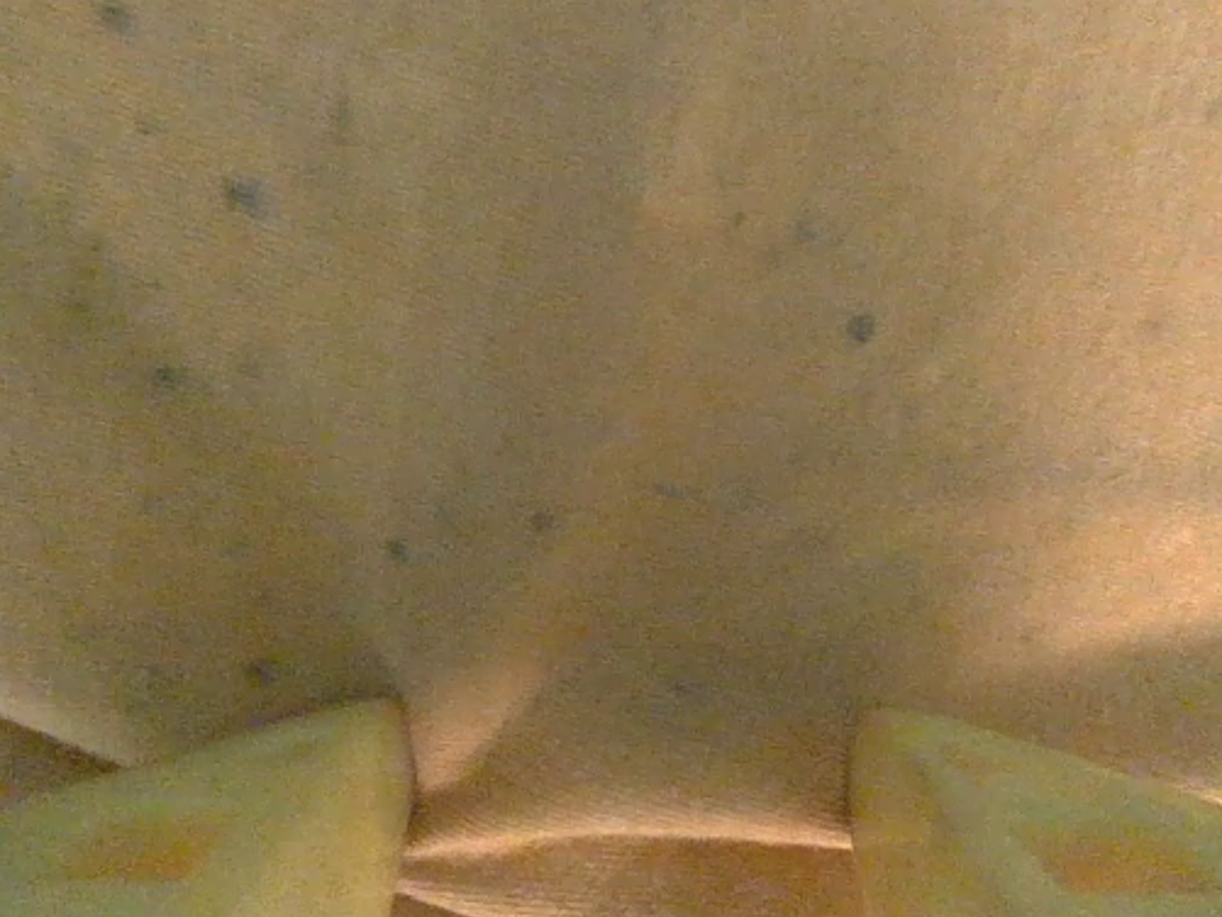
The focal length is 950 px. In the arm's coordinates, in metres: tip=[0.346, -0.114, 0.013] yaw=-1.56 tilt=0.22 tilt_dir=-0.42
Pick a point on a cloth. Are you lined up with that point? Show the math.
Cloth: pixel (647, 298)
Going straight down, the gripper lands at: (622, 736)
Error right in the image ≈ 0.002 m
Error up in the image ≈ 0.045 m
Image right, in the arm's axes = (cos(yaw), sin(yaw)) = (cos(-1.56), sin(-1.56)) = (0.011, -1.000)
Image up, in the arm's axes = (-sin(yaw), cos(yaw)) = (1.000, 0.011)
Move = error right × image right + error up × image up = 0.002 × (0.011, -1.000) + 0.045 × (1.000, 0.011) = (0.045, -0.002) m
Goal = tip + move = (0.346, -0.114) + (0.045, -0.002) = (0.391, -0.116) m
Length of the move = √(0.045² + (-0.002)²) = 0.045 m
Lined up (within 0.02 m)? 0.045 ≥ 0.02, so no
